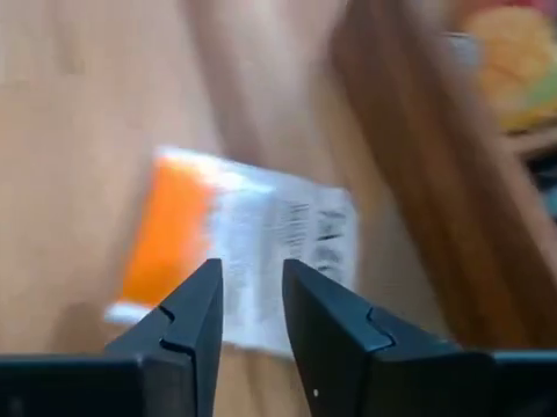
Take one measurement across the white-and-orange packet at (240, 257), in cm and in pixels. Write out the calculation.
True size ≈ 6.2 cm
Edges: (224, 324), (263, 168)
Apparent size = √((263 − 224)² + (324 − 168)²) = 161 px
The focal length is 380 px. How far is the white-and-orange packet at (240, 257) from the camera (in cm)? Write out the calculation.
Depth = focal length × true size ÷ apparent size = 380 × 6.2 ÷ 161 = 14.6 cm
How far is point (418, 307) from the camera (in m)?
0.142
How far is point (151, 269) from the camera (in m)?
0.132
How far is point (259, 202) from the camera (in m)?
0.146
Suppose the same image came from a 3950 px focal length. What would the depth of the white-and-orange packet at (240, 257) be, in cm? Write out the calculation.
Depth = focal length × true size ÷ apparent size = 3950 × 6.2 ÷ 161 = 152.1 cm
